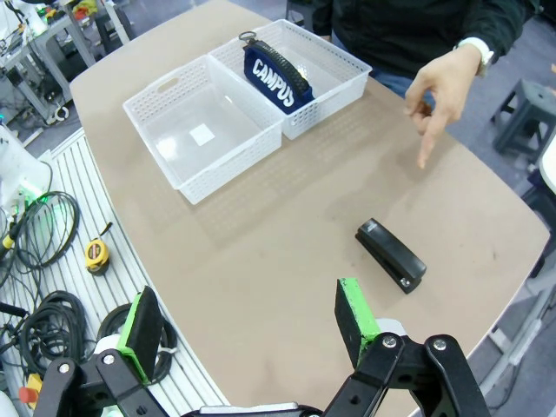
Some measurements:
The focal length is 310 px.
closer: the yellow tape measure at (96, 254) or the stapler at (391, 254) = stapler
depth reading for the spot at (423, 371) (millimeters) = 90
Euclidean distance the yellow tape measure at (96, 254) to the stapler at (391, 254) (millimeters) = 602
point-to-point distance the spot at (234, 264)–the spot at (423, 371) (millimeters) = 399
farther from camera (the spot at (218, 384) vs the spot at (152, 101)) = spot at (152, 101)
the spot at (64, 364) distance from viewpoint (millimeters) = 82
the spot at (525, 95) vs the spot at (234, 264) farther = spot at (525, 95)
distance camera to the spot at (327, 276) (millimeters) = 447
